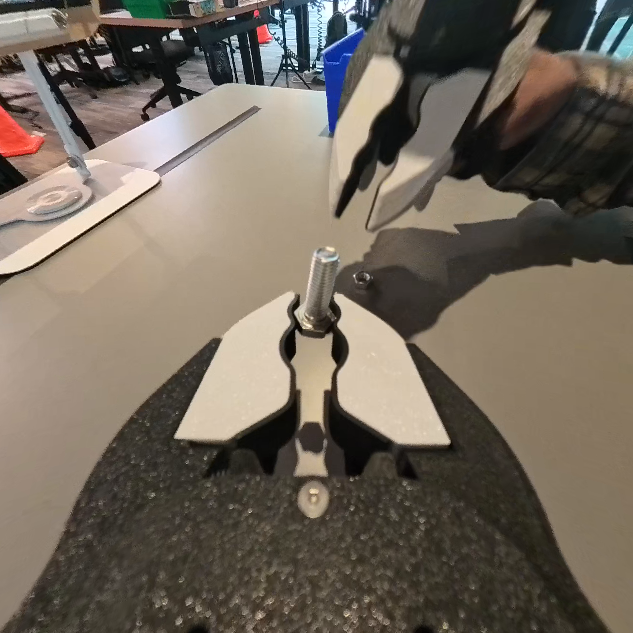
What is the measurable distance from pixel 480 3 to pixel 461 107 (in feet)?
0.174

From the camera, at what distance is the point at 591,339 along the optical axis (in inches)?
8.41

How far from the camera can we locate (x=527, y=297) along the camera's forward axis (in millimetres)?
240

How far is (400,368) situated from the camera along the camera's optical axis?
84 millimetres

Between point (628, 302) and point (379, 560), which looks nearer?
point (379, 560)

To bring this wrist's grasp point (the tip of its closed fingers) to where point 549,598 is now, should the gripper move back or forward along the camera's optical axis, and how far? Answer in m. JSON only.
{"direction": "back", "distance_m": 0.104}

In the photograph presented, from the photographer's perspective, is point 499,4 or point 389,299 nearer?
point 499,4

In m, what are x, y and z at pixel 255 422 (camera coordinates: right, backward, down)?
(-0.015, -0.067, 0.027)

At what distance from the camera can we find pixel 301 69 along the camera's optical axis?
128.84 inches

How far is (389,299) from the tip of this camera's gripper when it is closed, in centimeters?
12.1

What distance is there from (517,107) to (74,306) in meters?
0.385

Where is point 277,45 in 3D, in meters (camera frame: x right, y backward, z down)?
(-0.641, -4.358, -4.444)

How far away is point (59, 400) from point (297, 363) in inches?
6.91

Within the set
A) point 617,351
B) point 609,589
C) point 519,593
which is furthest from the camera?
point 617,351

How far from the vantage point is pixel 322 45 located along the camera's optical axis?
3.764 metres

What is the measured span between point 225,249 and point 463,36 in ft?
0.801

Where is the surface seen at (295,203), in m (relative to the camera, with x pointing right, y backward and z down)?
(-0.026, -0.340, -0.144)

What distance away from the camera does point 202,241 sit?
30.0cm

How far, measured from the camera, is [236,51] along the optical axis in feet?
12.735

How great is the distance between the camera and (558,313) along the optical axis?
0.753 ft

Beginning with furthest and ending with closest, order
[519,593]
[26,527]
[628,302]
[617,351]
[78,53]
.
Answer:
[78,53]
[628,302]
[617,351]
[26,527]
[519,593]

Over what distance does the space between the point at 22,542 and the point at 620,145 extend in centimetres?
46.2

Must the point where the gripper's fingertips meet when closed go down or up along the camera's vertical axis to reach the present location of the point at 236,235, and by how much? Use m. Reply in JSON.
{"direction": "up", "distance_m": 0.083}

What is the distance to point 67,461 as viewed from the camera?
17.0 centimetres

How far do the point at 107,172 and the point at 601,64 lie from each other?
54.9 centimetres

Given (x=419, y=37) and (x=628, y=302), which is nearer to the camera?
(x=419, y=37)

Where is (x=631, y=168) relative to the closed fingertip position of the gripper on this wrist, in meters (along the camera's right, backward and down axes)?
(0.246, -0.063, -0.105)
